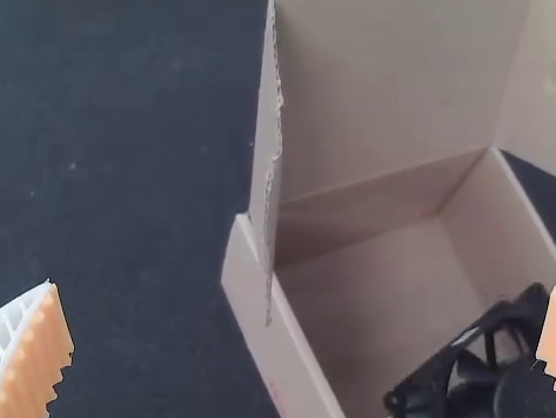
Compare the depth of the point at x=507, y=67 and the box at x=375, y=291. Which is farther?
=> Looks like the box at x=375, y=291.
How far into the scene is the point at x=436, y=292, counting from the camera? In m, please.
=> Estimated at 0.436 meters.
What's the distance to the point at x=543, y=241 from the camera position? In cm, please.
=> The depth is 36.5 centimeters.
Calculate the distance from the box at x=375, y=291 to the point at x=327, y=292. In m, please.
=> Roughly 0.034 meters.
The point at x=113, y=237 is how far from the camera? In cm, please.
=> Around 41.3 centimeters.
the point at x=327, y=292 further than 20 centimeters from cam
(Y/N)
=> Y.
